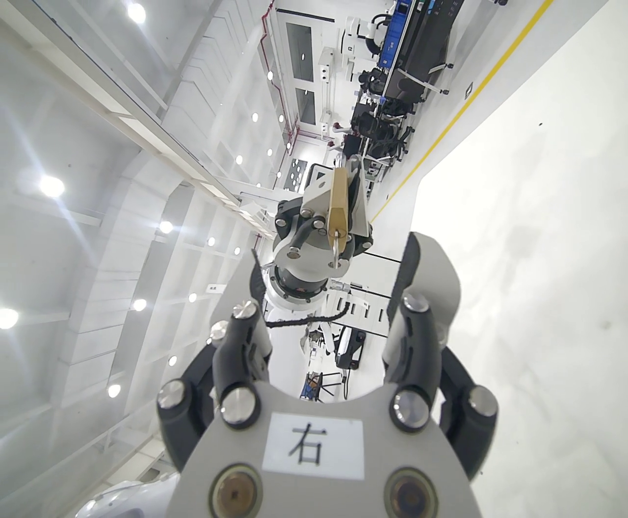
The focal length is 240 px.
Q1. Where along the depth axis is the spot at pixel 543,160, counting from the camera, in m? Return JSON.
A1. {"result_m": 0.253}

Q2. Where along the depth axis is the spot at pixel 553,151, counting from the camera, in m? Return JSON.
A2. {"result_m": 0.241}

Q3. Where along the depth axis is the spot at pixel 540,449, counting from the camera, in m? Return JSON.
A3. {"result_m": 0.181}

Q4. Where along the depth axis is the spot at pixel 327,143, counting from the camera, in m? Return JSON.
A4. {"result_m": 6.420}

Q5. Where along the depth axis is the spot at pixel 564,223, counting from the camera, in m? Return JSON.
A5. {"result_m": 0.213}

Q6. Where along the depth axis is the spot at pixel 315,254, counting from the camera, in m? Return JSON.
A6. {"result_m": 0.222}

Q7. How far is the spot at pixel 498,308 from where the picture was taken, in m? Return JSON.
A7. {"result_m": 0.279}

